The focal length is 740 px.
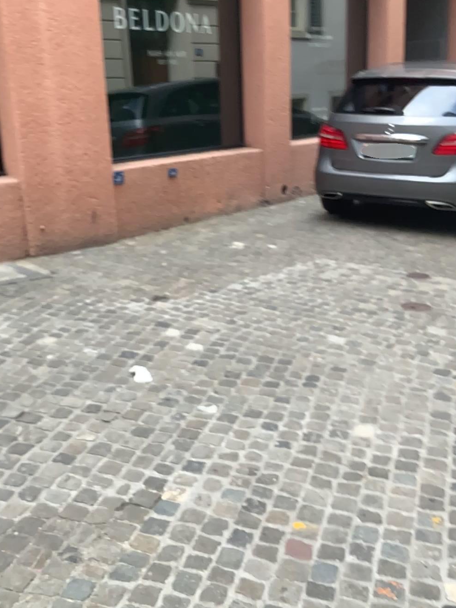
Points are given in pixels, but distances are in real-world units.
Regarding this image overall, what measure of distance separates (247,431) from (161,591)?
1.13m

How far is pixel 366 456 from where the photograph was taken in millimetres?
3192

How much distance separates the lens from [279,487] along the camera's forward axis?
9.59ft

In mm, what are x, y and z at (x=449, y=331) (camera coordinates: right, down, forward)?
(1393, 172, 4767)

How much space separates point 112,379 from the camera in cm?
378

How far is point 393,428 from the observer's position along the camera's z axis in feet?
11.3

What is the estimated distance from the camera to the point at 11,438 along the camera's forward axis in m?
3.13

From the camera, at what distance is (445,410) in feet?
12.0

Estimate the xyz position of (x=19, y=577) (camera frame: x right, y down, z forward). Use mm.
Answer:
(-655, 858, 2306)

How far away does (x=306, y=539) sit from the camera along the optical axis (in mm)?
2607

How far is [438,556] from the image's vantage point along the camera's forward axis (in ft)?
8.38

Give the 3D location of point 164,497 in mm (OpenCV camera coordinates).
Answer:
(-240, 733, 2806)

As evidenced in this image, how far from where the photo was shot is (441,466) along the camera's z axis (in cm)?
314
